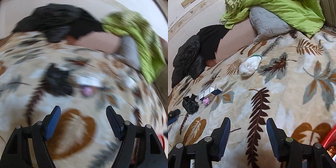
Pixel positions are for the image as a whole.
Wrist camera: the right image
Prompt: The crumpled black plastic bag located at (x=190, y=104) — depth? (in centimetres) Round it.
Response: ~38 centimetres.

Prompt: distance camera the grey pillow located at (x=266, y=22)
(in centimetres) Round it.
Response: ~53 centimetres.

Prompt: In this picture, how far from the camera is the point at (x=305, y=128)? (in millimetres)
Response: ~171 millimetres.

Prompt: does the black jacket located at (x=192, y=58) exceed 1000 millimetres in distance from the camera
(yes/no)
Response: No.

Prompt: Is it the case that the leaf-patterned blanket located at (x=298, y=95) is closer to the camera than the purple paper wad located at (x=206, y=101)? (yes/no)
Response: Yes.

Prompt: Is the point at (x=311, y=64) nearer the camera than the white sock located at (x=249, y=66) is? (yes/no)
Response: Yes.

